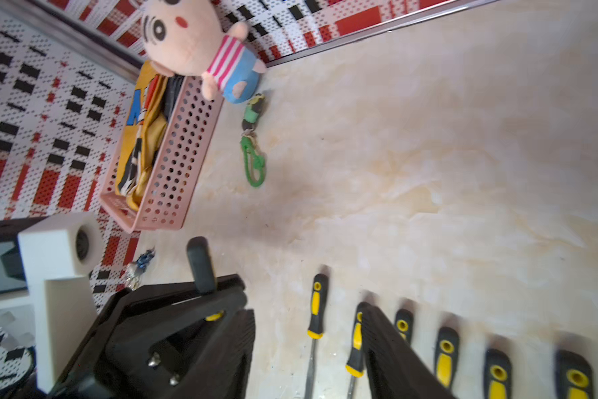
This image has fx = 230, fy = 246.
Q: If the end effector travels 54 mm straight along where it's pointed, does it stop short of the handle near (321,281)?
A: yes
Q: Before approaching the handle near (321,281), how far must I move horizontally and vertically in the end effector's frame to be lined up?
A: right by 18 mm, down by 98 mm
